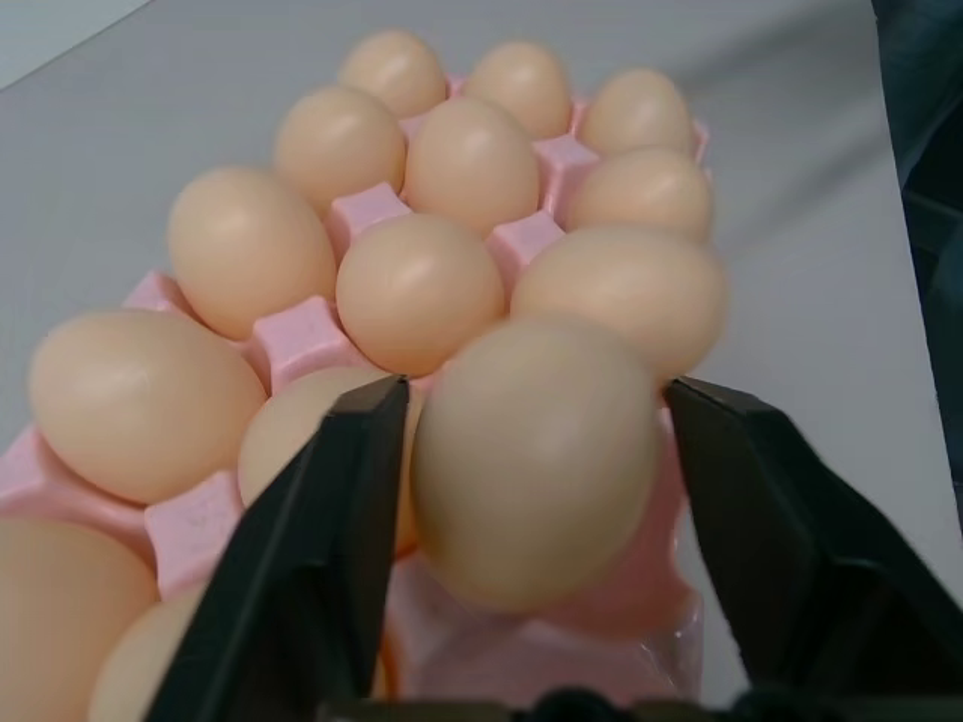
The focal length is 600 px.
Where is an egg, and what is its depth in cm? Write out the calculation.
Position in the image: (145, 402)
Edge pixels: (38, 350), (236, 449)
Apparent size = sqrt((236 - 38)**2 + (449 - 350)**2) = 221 px
Real size ~ 4.1 cm
Distance = focal length * real size / apparent size = 600 * 4.1 / 221 = 11.1 cm
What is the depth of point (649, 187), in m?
0.147
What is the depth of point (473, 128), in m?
0.161
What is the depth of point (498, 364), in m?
0.092
